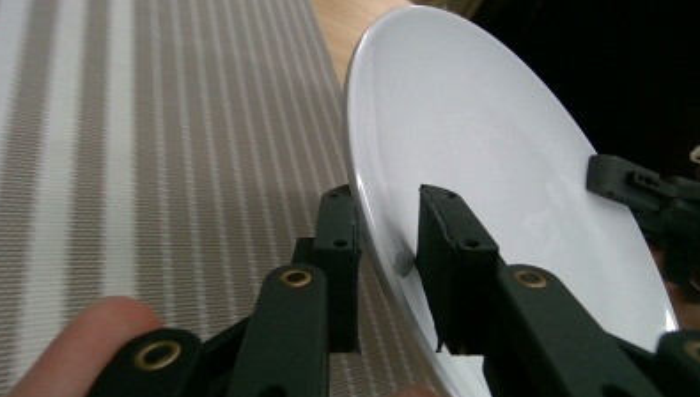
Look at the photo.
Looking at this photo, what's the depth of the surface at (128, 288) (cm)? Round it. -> 15 centimeters
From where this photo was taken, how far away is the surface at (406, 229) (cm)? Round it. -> 12 centimeters
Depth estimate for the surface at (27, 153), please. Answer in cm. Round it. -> 16 centimeters
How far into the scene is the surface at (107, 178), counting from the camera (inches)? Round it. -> 7 inches
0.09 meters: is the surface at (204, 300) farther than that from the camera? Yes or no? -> yes
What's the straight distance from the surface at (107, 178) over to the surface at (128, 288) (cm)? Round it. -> 5 centimeters
